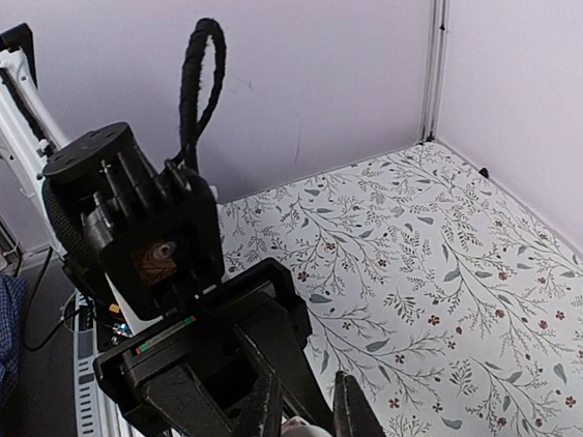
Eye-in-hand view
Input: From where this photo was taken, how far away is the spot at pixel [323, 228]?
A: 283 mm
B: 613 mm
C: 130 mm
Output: B: 613 mm
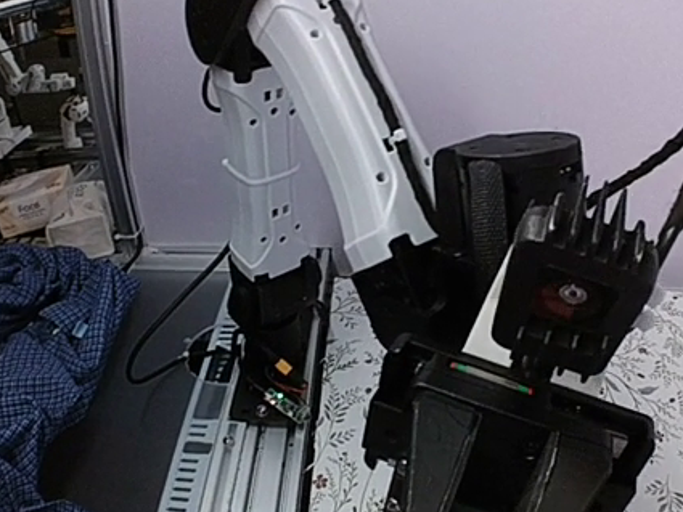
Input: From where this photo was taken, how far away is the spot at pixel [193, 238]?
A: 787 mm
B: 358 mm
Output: A: 787 mm
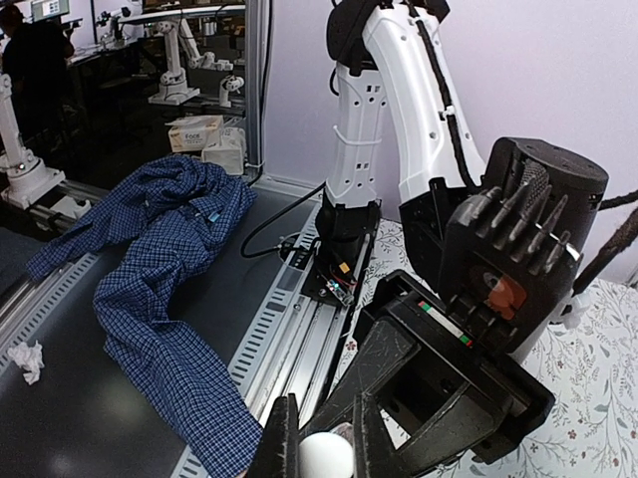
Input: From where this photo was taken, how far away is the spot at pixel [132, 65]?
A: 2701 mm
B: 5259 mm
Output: A: 2701 mm
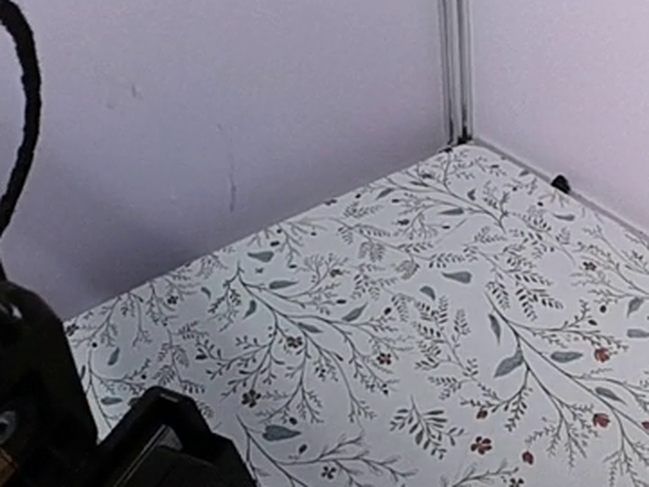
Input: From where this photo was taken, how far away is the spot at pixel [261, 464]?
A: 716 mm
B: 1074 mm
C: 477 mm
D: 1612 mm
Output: C: 477 mm
